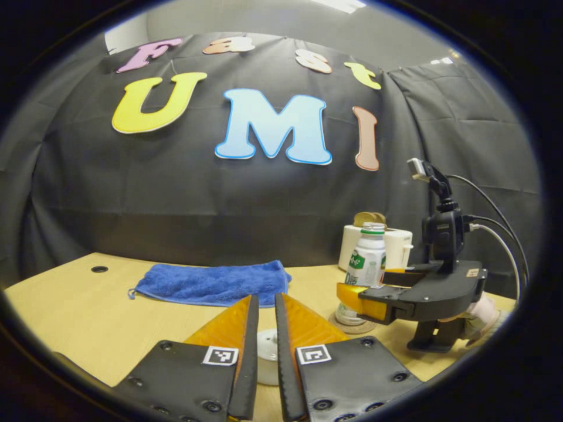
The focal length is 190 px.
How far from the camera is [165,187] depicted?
0.47 metres

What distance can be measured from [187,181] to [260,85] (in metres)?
0.51

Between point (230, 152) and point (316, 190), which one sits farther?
point (316, 190)

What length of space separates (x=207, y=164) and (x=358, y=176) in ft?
1.75

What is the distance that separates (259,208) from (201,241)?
0.21 metres

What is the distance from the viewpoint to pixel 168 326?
0.20 metres

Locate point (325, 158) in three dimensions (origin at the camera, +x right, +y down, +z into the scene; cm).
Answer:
(15.5, -20.3, 60.2)

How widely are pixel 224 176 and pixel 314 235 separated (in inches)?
13.86

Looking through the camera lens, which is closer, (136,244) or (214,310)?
(214,310)

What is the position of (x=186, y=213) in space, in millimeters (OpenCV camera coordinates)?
(-278, 6, 492)

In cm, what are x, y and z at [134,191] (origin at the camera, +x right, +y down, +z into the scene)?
(-45.2, -7.3, 44.0)

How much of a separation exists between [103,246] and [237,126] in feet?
2.22

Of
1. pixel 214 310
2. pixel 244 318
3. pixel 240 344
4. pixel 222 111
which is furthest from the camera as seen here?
pixel 222 111

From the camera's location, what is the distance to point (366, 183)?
0.66m

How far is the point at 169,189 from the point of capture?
0.48 m

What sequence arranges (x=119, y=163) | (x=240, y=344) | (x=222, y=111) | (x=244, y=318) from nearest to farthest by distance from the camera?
1. (x=240, y=344)
2. (x=244, y=318)
3. (x=119, y=163)
4. (x=222, y=111)

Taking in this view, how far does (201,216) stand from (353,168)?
562 mm

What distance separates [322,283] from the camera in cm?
45.6

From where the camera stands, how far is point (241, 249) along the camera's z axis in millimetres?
537

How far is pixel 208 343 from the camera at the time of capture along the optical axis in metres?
0.06

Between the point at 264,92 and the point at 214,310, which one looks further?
the point at 264,92

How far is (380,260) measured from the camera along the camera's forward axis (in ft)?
0.67

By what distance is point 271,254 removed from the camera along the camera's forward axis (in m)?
0.56
